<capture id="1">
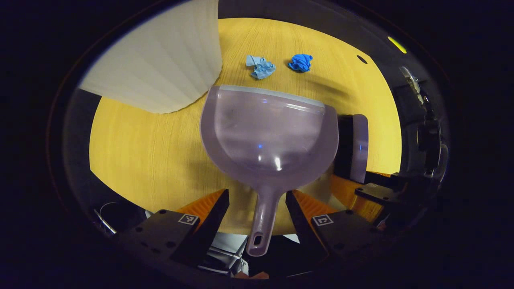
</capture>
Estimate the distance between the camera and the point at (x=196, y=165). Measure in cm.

16.8

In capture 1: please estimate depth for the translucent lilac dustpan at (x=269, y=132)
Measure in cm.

15.1

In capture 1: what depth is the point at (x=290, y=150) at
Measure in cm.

15.1

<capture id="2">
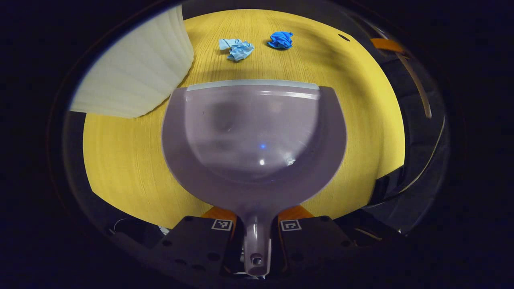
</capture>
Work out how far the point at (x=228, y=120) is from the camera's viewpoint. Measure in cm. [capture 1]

14.7

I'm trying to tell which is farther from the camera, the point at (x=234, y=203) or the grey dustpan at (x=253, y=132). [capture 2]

grey dustpan at (x=253, y=132)

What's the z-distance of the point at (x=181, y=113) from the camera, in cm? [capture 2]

13.4

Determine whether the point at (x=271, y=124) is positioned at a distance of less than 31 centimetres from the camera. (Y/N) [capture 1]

Y

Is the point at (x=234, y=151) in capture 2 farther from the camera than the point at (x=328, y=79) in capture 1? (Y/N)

N

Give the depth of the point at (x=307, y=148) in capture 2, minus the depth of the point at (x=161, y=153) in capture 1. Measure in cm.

-2.3

